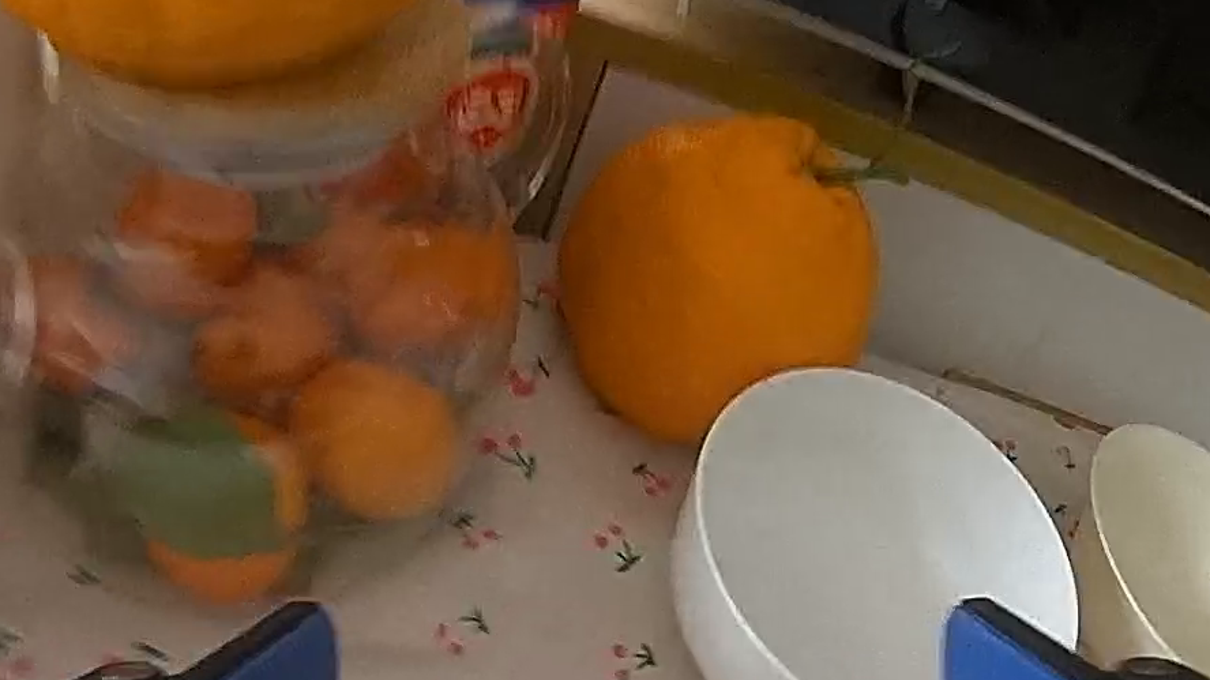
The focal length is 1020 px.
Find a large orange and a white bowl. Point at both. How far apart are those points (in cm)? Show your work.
Large orange: at (718, 252), depth ≈ 24.5 cm
White bowl: at (848, 510), depth ≈ 25.8 cm
Gap in the image plane ≈ 7.4 cm
Depth gap = 25.8 - 24.5 = 1.3 cm
Straight-line distance = √(gap in the image plane² + depth gap²) = √(7.4² + 1.3²) = 7.5 cm
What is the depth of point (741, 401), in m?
0.24
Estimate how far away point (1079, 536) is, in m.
0.28
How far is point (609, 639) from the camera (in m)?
0.24
